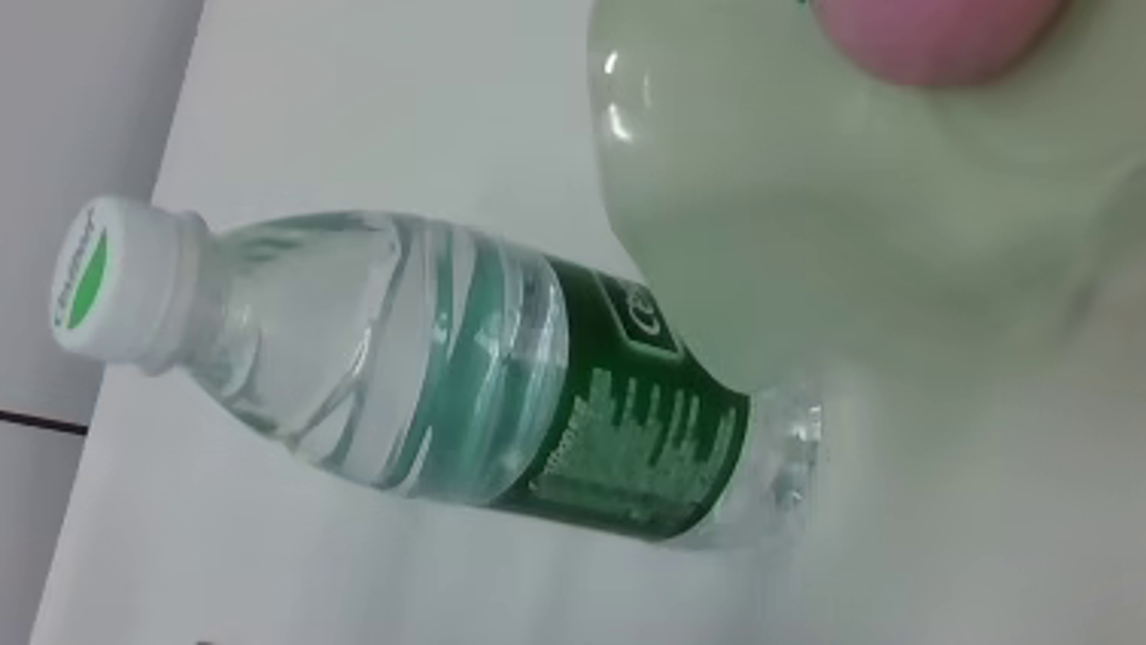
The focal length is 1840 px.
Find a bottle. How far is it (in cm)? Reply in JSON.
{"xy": [439, 360], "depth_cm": 37.5}
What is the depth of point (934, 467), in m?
0.411
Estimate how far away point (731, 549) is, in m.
0.452
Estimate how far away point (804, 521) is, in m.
0.440
